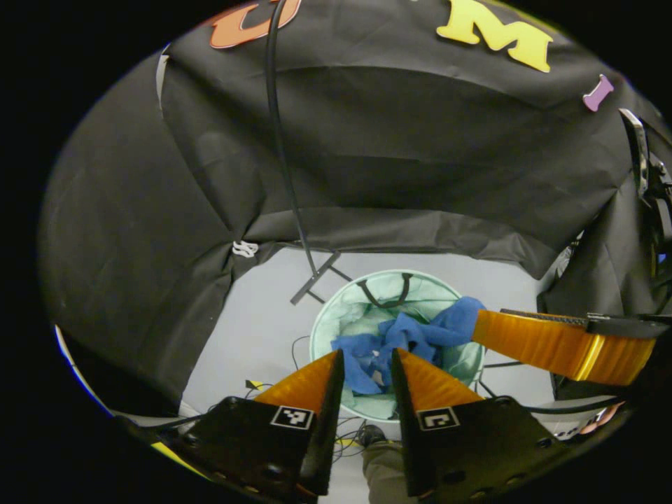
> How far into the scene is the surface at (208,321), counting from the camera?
About 38.1 in.
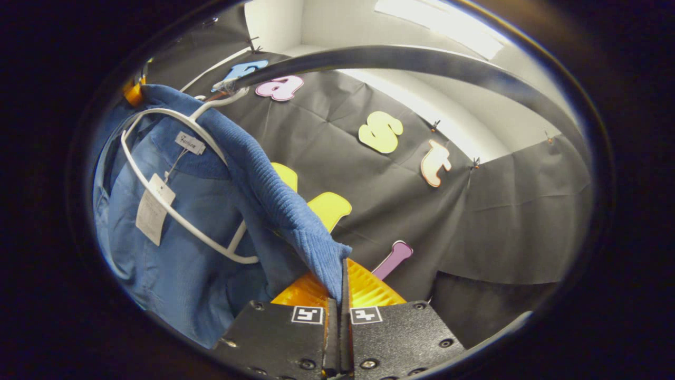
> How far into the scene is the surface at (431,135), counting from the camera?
About 32.1 in.
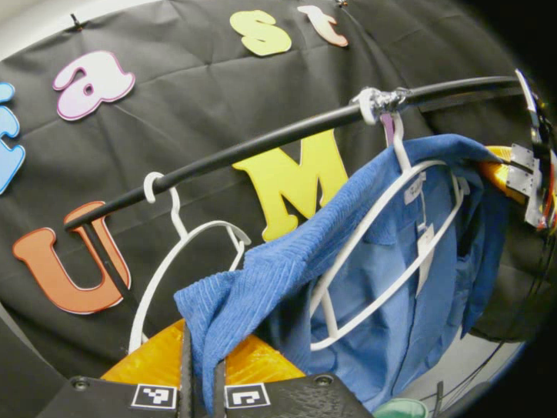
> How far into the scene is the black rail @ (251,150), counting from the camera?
About 8.5 in.
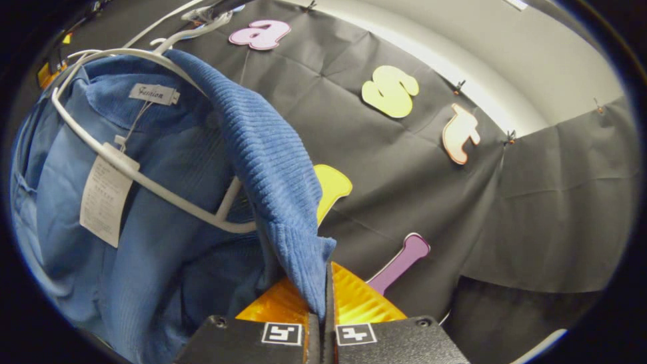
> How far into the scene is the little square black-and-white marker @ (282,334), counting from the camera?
About 2.2 in.
